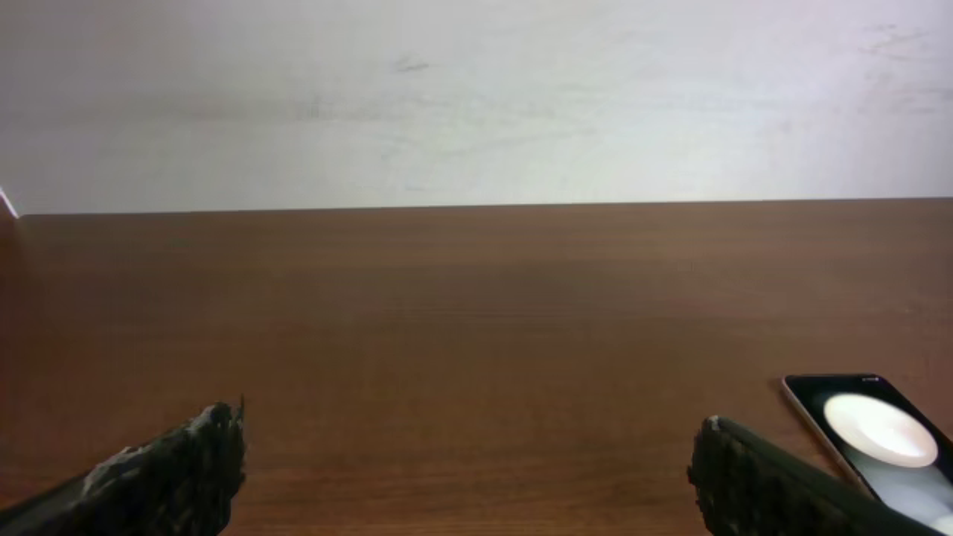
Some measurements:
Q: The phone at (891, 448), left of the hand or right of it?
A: right
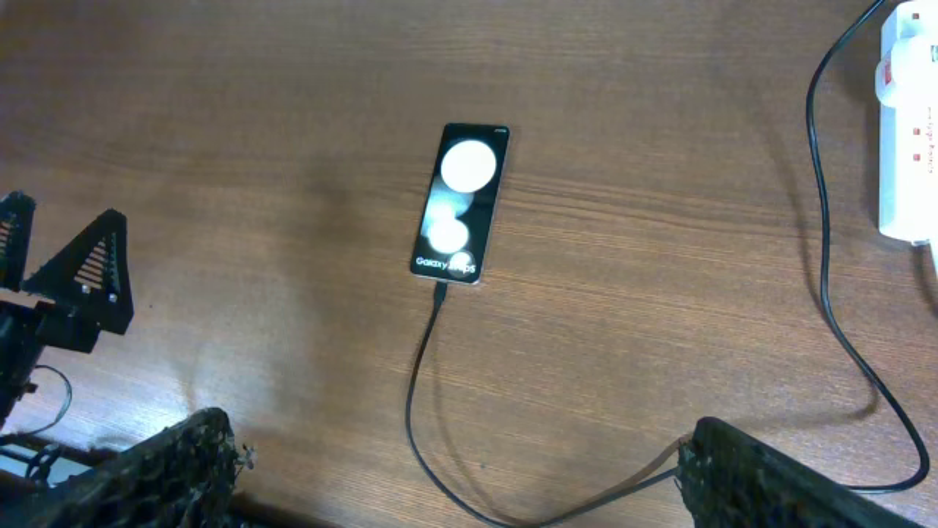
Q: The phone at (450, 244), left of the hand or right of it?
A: left
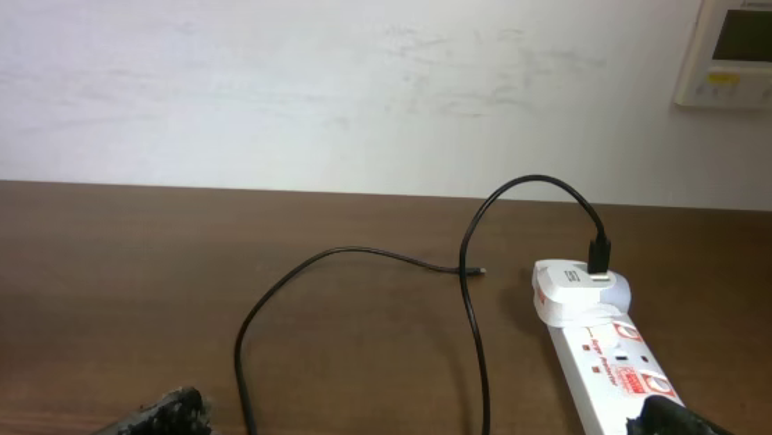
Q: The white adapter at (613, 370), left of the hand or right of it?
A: right
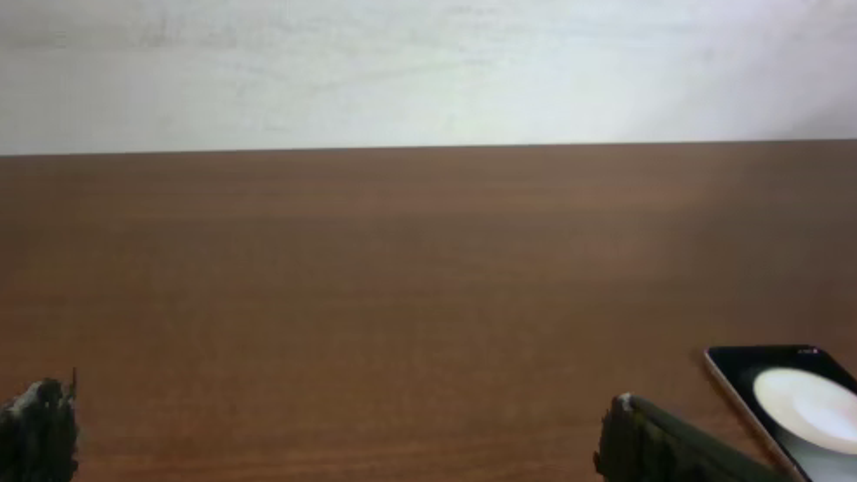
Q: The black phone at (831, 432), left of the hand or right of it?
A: right
